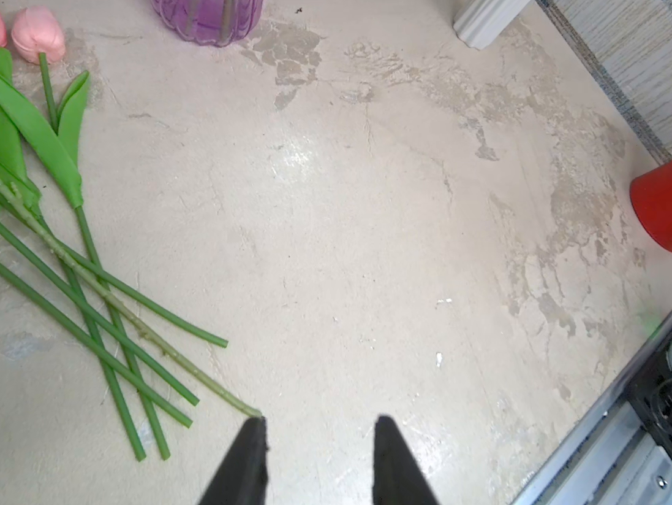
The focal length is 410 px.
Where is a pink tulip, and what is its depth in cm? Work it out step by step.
Location: (38, 35)
Edge pixels: (34, 6), (39, 53)
Span in pixels = sqrt((39 - 34)^2 + (53 - 6)^2) = 47 px
Physical span ≈ 3.5 cm
Distance = focal length * physical span / span in pixels = 410 * 3.5 / 47 = 30.5 cm
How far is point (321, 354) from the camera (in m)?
0.313
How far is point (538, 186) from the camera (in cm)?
48.8
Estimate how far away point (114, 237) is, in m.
0.294
